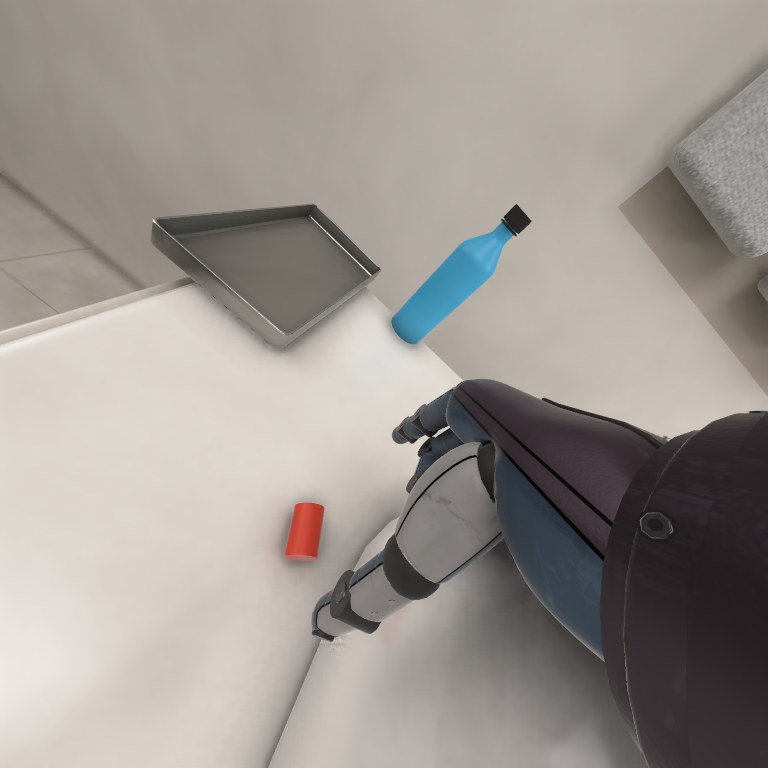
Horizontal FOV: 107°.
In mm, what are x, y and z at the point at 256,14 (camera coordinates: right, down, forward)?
(-262, -760, 578)

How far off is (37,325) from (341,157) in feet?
2.288

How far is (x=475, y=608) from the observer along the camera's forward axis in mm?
112

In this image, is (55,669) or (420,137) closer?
(55,669)

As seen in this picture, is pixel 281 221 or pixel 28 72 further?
pixel 28 72

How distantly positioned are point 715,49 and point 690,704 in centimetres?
83.6

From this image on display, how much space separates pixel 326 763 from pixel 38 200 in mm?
1779

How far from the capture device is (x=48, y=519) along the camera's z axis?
138 millimetres

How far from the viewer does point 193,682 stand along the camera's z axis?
0.138 meters

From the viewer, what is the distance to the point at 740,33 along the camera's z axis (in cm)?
42.0

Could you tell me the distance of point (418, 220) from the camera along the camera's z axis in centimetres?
68.9

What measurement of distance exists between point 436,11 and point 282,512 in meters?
0.830

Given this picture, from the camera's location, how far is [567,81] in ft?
1.631

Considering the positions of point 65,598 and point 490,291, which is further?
point 490,291

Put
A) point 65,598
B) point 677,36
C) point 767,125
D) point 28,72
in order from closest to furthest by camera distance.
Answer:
point 65,598 → point 767,125 → point 677,36 → point 28,72

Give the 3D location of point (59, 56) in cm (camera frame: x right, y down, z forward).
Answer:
(-86.0, -86.8, 74.5)

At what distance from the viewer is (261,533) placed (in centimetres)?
18.9

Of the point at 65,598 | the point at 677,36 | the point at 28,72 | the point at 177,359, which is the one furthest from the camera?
the point at 28,72

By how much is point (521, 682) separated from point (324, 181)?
2.904 ft

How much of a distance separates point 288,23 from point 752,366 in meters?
1.241

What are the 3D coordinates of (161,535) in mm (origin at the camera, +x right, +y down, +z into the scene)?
(-126, 86, 159)

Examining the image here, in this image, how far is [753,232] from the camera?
1.524 feet

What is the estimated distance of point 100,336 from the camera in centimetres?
19.3
